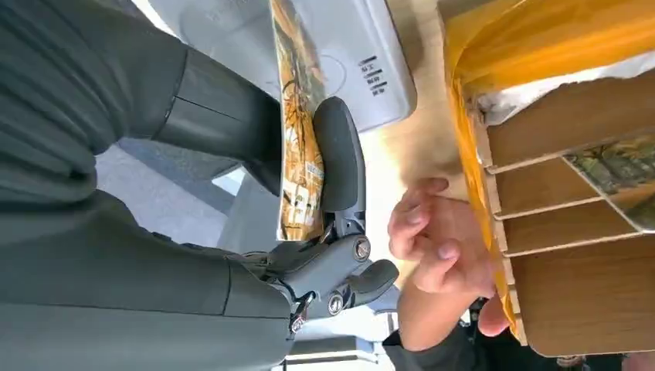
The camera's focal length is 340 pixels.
Input: Camera-to-pixel (581, 317) range? Reply in plain English.
Output: The camera is 208 millimetres from pixel (581, 317).
Input: Estimate the true distance between pixel (581, 317) and pixel (548, 204). Reply in plain English.
Output: 113 millimetres
Input: How far is pixel (509, 176) away from pixel (201, 16)? Reply in plain English.
Output: About 165 millimetres apart.
Input: Compare the depth of pixel (579, 271) and pixel (548, 204). Which is farther? Reply in plain English.
Output: It's pixel (579, 271).
Input: Who's closer to the camera, pixel (561, 303) or pixel (201, 16)? Reply in plain English.
Output: Pixel (201, 16) is nearer.
